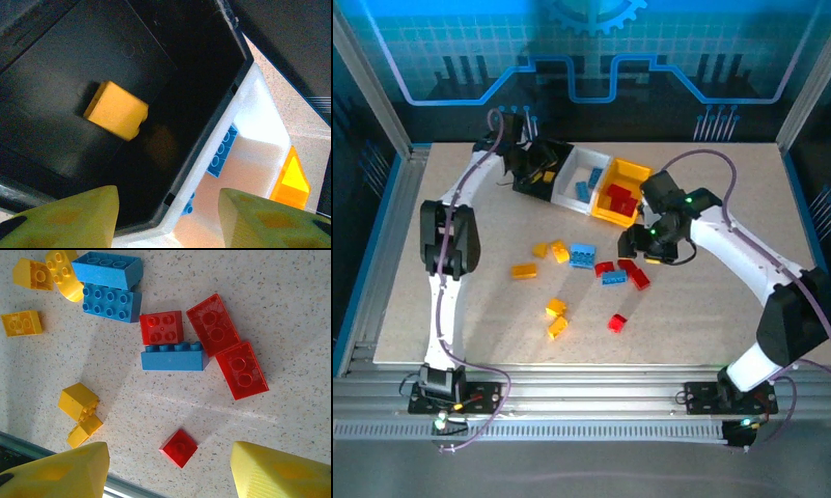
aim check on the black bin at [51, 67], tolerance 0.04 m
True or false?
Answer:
false
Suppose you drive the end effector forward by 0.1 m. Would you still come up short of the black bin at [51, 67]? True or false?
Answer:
false
